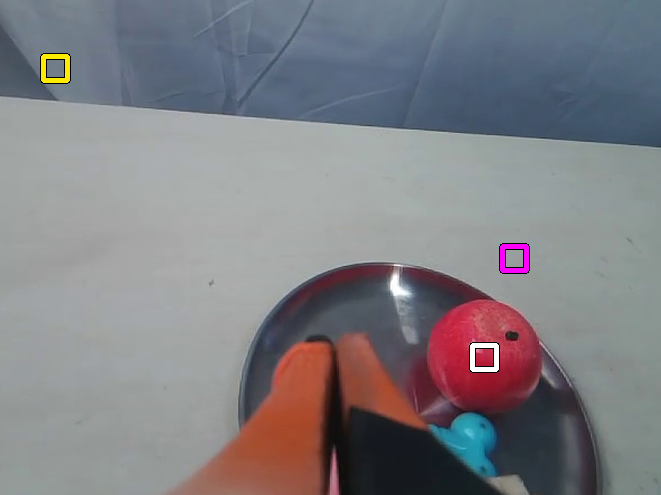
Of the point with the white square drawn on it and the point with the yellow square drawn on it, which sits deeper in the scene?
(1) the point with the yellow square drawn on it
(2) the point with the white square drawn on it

(1) the point with the yellow square drawn on it

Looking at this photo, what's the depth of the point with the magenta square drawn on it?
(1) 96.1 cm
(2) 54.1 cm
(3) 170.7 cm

(2) 54.1 cm

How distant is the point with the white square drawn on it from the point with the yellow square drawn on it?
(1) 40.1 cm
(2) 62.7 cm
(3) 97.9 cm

(2) 62.7 cm

